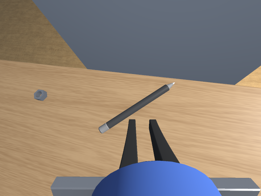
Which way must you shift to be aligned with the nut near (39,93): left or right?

Left, judging by the image.

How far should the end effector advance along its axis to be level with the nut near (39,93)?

I'd say 9.4 centimetres.

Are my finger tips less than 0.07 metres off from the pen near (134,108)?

yes

